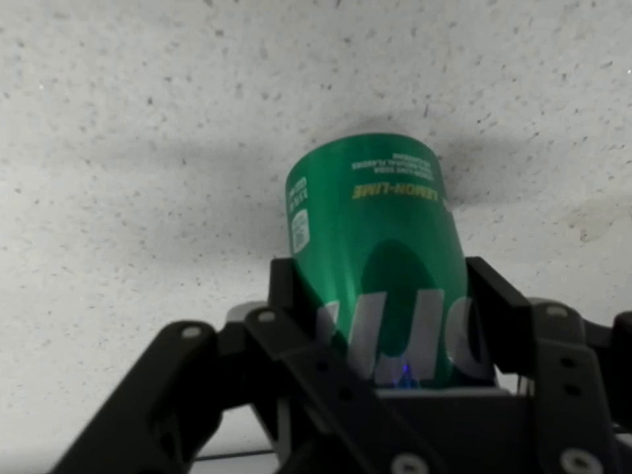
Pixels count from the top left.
Query: Please compare point [70, 316] and point [293, 106] and say which is nearer to the camera.
Result: point [293, 106]
Query: Point [124, 114] from point [35, 203], distance? (Unit: centimeters)
Result: 5.9 centimeters
Query: How far is point [56, 154] from me, looking through this camera? (Unit: centimeters)
Result: 16.8 centimeters
Query: What's the spatial distance between point [478, 374] and point [70, 316]? (Unit: centimeters)
Result: 21.2 centimeters
Query: does point [478, 374] sit closer to the lens than point [35, 203] does
Result: yes
Query: whether point [505, 171] is farther from the viewer than point [124, 114]
Result: yes
